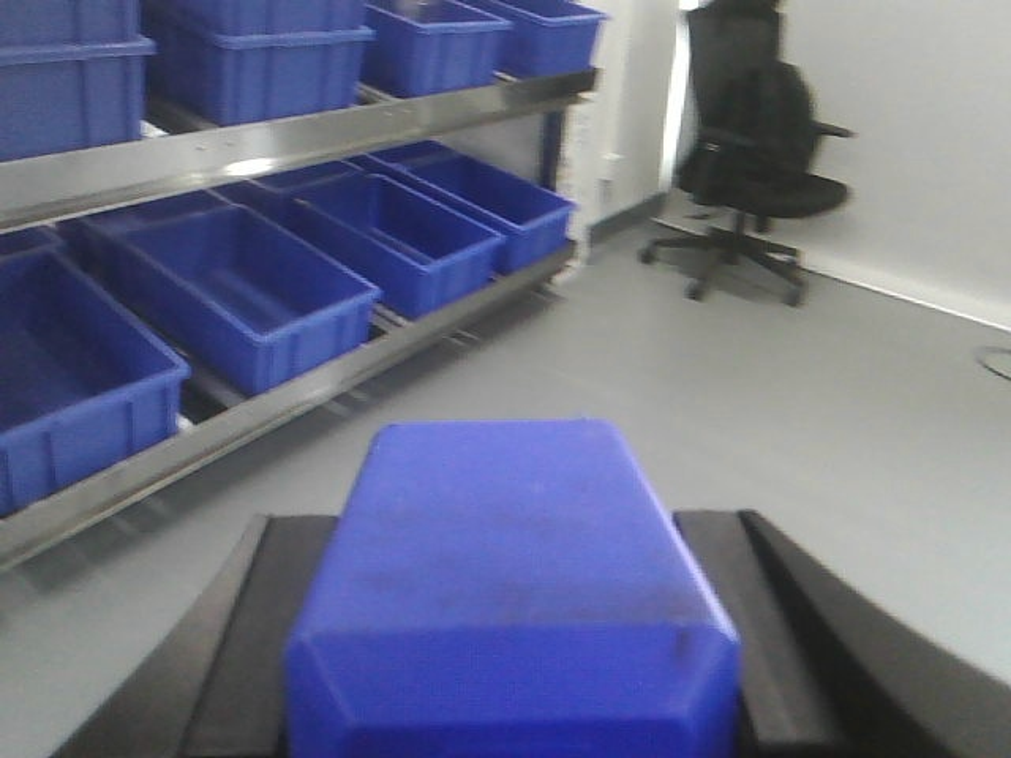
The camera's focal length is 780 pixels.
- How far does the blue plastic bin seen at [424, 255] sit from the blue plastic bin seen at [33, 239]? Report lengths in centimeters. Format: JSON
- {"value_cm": 96.4}
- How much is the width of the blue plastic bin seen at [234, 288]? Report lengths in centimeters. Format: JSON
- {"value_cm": 51.2}
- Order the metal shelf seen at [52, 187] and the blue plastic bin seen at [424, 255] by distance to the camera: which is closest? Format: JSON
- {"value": "metal shelf"}
